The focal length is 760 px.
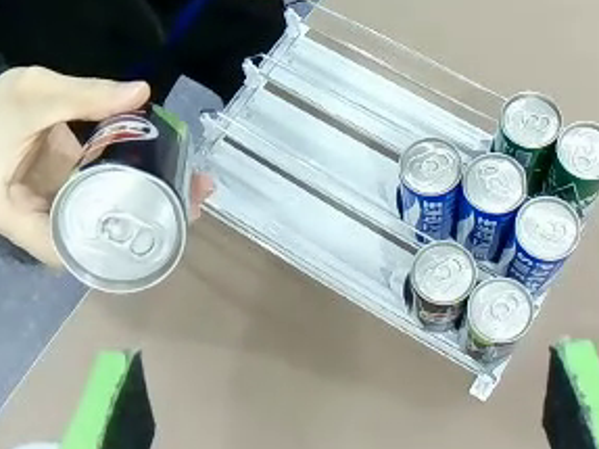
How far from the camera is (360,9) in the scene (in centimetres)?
80.4

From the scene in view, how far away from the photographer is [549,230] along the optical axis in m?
0.552

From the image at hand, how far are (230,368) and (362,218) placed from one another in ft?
0.627

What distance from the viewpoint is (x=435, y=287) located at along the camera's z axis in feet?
1.874

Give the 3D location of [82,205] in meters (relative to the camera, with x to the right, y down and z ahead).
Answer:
(-0.093, -0.007, 0.312)

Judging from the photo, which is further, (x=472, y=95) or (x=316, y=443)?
(x=472, y=95)

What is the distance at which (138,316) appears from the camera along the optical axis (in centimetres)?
72.7

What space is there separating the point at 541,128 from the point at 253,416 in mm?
362

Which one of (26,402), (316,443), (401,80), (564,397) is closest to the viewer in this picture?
(564,397)

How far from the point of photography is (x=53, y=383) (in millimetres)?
716

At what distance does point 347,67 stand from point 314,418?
36.0 cm

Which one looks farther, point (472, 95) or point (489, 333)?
point (472, 95)

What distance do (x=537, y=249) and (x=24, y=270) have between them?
147.5cm

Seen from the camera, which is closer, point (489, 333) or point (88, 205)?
point (88, 205)

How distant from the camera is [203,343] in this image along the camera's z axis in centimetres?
70.8

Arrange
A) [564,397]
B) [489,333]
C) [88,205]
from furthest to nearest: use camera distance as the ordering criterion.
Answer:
[489,333] → [88,205] → [564,397]

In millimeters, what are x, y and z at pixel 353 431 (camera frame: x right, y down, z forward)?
(47, 188, 664)

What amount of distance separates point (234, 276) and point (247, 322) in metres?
0.047

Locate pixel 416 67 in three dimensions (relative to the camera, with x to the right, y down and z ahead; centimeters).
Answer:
(12.3, -16.4, 77.1)

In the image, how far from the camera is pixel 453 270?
0.572m

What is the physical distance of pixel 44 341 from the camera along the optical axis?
168.8 cm

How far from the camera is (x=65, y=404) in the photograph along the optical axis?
70.8cm

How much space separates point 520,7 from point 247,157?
0.342 metres
